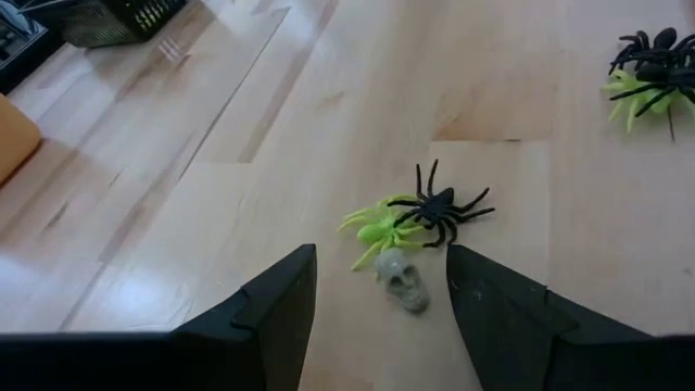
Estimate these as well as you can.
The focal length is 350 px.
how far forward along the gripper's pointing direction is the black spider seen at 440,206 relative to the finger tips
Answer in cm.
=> 1.7 cm
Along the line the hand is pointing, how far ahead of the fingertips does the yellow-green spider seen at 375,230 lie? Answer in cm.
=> 1.6 cm
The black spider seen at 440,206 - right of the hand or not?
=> yes
